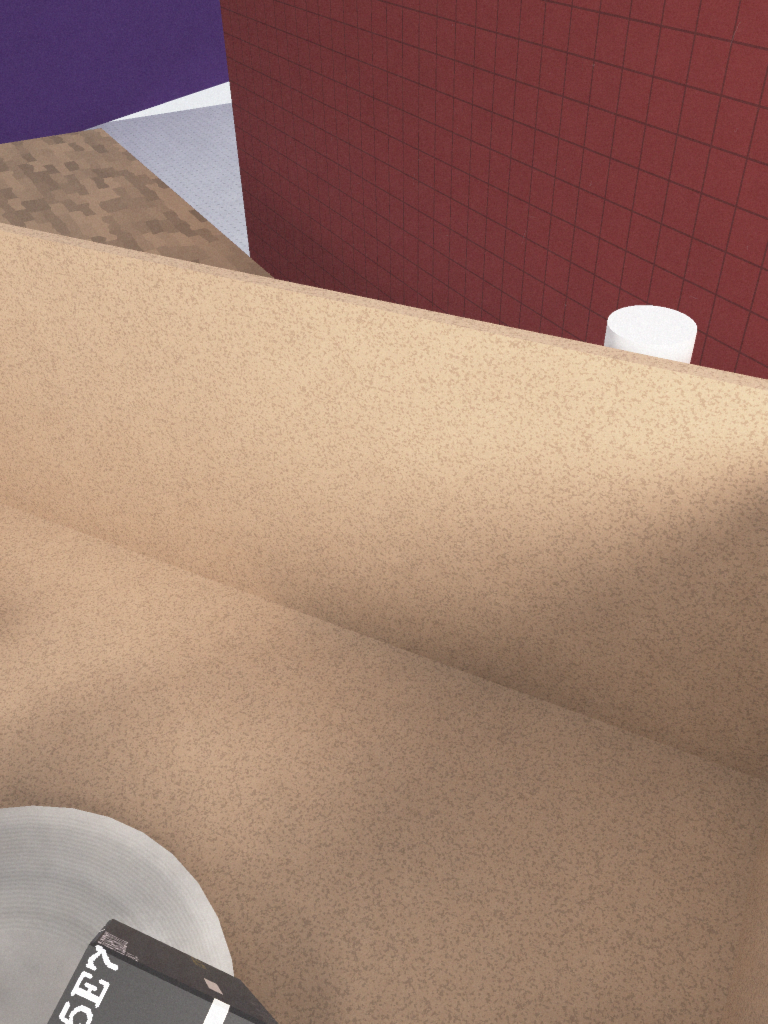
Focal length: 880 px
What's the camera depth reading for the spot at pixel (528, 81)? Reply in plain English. The spot at pixel (528, 81) has a depth from the camera of 653 millimetres.
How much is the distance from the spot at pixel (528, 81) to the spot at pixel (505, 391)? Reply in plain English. The distance separating the spot at pixel (528, 81) and the spot at pixel (505, 391) is roughly 454 millimetres.
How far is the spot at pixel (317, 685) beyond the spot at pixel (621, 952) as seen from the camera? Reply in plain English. The spot at pixel (317, 685) is farther from the camera than the spot at pixel (621, 952) by 93 millimetres.
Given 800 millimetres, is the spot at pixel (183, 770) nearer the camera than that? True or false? True.
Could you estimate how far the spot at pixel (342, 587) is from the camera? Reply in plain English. The depth of the spot at pixel (342, 587) is 401 millimetres.
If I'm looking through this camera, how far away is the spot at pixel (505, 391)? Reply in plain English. In camera coordinates, the spot at pixel (505, 391) has a depth of 300 millimetres.
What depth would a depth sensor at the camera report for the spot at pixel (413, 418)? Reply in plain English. The range from the camera to the spot at pixel (413, 418) is 325 millimetres.
